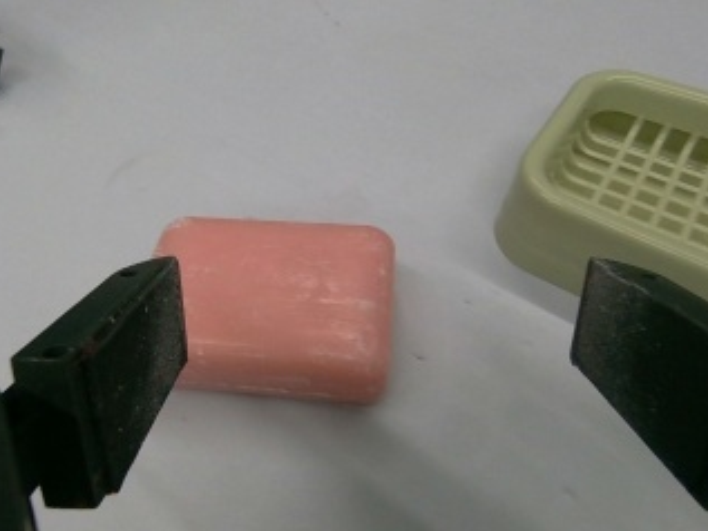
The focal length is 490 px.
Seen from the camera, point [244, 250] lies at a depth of 15 centimeters.
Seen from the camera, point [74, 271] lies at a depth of 18 centimeters.
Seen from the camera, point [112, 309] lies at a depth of 7 centimeters.
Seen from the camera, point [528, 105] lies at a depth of 23 centimeters.
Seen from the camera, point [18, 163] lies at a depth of 22 centimeters.
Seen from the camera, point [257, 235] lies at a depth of 15 centimeters.
